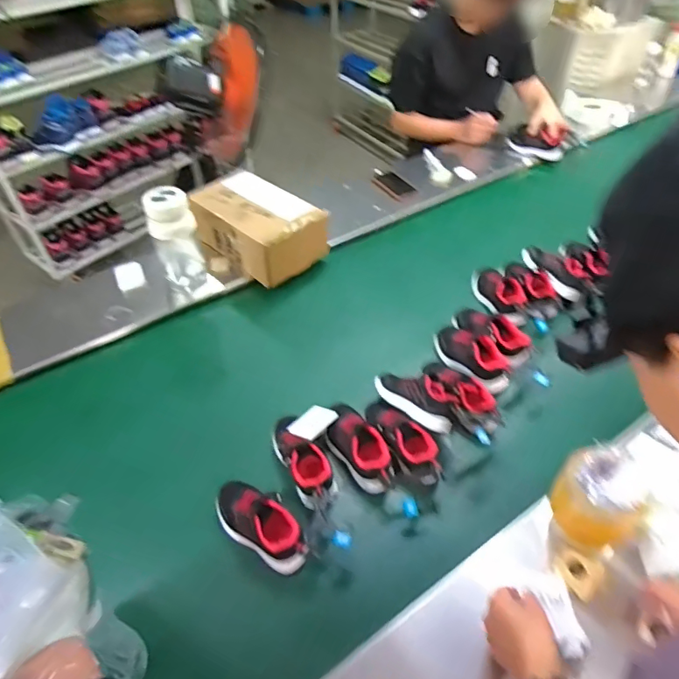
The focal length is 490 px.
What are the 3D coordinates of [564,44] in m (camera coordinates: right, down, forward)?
(0.837, -1.097, 1.828)

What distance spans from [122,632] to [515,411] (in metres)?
0.714

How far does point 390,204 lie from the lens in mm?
1378

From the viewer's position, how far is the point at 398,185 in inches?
55.76

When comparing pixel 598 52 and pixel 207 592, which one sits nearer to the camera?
pixel 207 592

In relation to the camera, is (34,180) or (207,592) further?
(34,180)

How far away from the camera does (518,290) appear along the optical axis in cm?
103.5

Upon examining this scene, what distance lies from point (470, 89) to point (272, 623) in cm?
155.0

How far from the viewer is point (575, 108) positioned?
1.693 meters

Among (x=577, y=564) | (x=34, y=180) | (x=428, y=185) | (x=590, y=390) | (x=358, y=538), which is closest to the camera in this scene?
(x=577, y=564)

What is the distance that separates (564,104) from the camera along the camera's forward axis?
171.4 centimetres

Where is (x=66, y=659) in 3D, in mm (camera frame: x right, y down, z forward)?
(-217, 254, 391)

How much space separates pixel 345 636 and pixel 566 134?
4.860 feet

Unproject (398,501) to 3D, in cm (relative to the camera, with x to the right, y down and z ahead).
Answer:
(9.2, 25.4, 77.0)

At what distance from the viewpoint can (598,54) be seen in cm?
181.0

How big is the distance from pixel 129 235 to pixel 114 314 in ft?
3.844

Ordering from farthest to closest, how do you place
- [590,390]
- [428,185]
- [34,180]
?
[34,180] > [428,185] > [590,390]

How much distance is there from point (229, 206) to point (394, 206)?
1.569 ft

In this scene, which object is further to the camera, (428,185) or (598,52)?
(598,52)

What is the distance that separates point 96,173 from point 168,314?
125.6 cm

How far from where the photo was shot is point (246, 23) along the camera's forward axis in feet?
4.633

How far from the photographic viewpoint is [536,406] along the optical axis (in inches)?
35.97

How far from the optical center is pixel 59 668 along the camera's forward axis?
1.251 ft
